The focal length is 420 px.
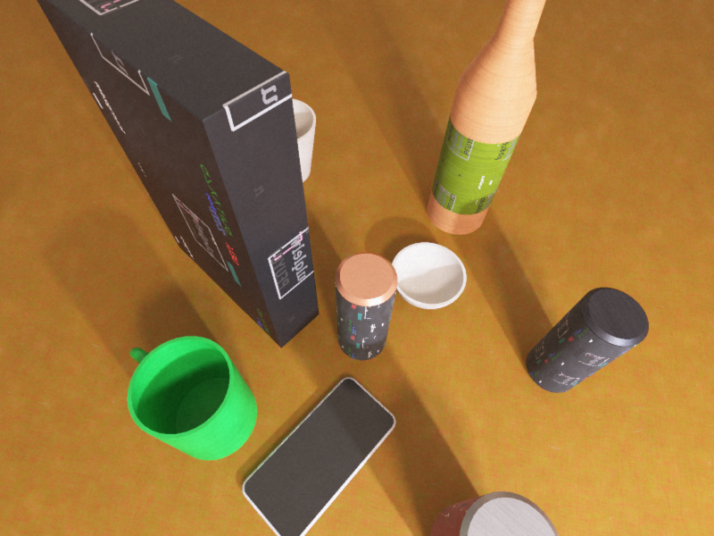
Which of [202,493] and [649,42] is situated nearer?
[202,493]

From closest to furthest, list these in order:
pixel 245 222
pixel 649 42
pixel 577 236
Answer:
pixel 245 222, pixel 577 236, pixel 649 42

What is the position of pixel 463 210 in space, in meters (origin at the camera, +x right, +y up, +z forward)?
(0.128, 0.069, 0.507)

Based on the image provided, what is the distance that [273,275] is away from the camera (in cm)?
35.2

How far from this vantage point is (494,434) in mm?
416

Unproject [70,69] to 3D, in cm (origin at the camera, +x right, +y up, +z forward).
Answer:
(-48.9, 33.8, 72.1)

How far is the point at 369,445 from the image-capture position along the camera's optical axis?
0.401 m

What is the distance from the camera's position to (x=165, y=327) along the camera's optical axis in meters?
0.470

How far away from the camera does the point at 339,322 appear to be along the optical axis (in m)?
0.403

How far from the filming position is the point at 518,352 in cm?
46.3

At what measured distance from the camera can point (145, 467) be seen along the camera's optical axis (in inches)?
15.52

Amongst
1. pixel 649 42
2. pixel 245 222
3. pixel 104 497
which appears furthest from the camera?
pixel 649 42

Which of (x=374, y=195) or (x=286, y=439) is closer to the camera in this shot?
(x=286, y=439)

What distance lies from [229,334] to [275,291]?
13.0cm

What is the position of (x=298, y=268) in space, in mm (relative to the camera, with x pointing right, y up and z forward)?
(-52, 0, 377)

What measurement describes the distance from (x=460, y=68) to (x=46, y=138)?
0.672 meters

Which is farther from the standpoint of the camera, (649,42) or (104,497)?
(649,42)

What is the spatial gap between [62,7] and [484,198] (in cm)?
41.2

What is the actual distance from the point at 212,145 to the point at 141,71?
5.9cm

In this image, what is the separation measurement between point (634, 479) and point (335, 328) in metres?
0.322

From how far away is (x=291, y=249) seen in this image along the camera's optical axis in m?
0.348

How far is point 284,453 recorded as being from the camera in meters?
0.396

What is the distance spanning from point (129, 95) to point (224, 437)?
0.886 feet
